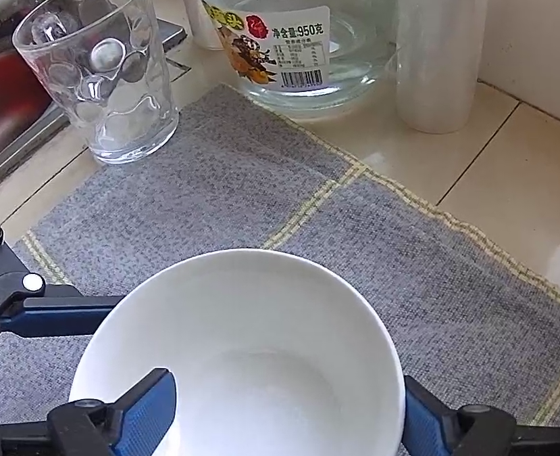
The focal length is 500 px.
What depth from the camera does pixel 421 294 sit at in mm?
218

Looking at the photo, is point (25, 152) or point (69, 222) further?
point (25, 152)

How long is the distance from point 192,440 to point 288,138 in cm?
18.7

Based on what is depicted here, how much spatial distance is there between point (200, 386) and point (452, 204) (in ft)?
0.531

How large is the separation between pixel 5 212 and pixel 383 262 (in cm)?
23.9

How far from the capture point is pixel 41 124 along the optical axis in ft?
1.091

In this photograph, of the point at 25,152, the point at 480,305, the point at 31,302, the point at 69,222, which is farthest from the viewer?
the point at 25,152

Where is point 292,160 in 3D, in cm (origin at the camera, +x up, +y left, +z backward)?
(3.7, -0.7, -27.1)

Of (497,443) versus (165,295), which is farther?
(165,295)

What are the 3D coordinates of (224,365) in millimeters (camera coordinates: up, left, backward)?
(-44, 18, -158)

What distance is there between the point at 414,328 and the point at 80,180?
0.714 ft

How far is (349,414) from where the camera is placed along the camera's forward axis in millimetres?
138

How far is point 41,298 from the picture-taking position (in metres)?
0.160

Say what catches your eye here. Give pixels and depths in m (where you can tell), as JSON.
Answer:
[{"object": "glass jar", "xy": [300, 18]}, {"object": "grey mat", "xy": [368, 235], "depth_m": 0.240}, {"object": "tiled worktop", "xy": [523, 180], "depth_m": 0.253}, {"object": "tumbler", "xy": [105, 72], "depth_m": 0.246}]

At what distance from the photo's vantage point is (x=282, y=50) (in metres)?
0.257

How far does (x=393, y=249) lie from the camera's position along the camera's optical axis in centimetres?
23.3

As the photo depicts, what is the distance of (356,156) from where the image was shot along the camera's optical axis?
27.7 centimetres

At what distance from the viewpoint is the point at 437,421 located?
10.1 cm
